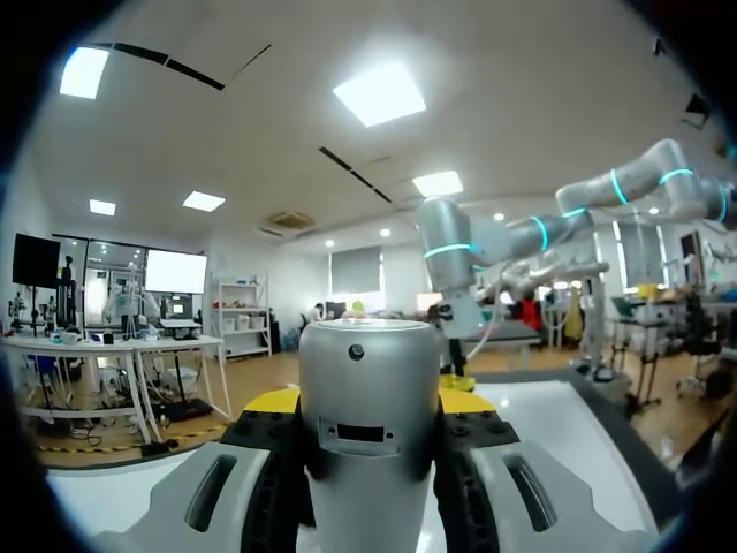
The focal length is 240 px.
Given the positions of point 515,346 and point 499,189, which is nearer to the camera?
point 515,346

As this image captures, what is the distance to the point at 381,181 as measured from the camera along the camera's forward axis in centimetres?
311.1

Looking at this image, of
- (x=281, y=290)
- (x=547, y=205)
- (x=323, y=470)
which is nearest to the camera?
(x=323, y=470)

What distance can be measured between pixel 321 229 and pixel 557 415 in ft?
16.163

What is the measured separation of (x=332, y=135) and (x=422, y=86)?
1026mm

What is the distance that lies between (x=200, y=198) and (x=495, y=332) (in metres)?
4.012

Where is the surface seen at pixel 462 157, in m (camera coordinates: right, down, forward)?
(1.038, -1.500, 2.460)

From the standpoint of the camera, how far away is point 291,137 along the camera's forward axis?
203.9 centimetres

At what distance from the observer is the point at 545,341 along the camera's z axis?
3.741 metres

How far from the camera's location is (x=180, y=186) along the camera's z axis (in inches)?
93.07

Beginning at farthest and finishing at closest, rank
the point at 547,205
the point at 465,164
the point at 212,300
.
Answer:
the point at 212,300 → the point at 547,205 → the point at 465,164

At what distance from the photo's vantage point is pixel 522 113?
1.548 metres

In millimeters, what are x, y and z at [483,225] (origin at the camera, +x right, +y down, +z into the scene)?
(232, -127, 473)

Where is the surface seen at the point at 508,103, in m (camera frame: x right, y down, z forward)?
(1.193, -1.615, 1.468)

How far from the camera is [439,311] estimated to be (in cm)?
46.2

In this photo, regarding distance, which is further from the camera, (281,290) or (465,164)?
(281,290)

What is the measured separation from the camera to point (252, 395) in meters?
2.291

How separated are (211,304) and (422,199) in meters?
4.286

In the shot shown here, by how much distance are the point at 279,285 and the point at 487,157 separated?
4.868 metres

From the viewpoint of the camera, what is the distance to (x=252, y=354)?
4.502 meters

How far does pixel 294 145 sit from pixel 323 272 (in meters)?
4.313

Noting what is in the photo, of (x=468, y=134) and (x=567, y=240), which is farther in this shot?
(x=468, y=134)

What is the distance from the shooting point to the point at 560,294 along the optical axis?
3.860 metres
